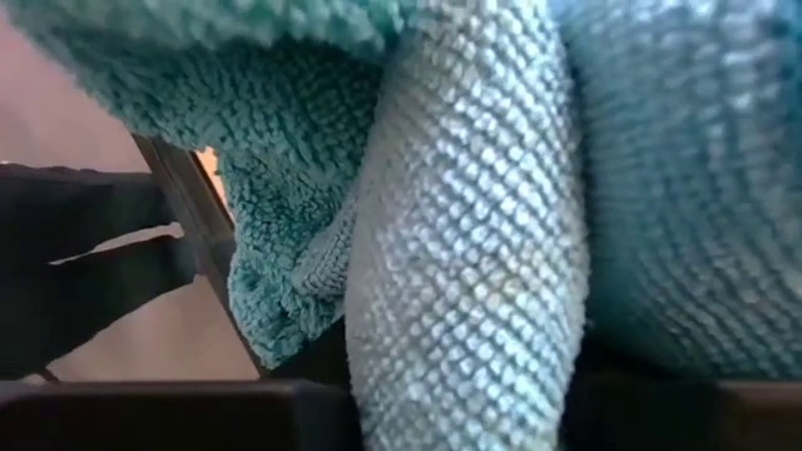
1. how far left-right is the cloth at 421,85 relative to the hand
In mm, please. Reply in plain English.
Approximately 9mm to the left.
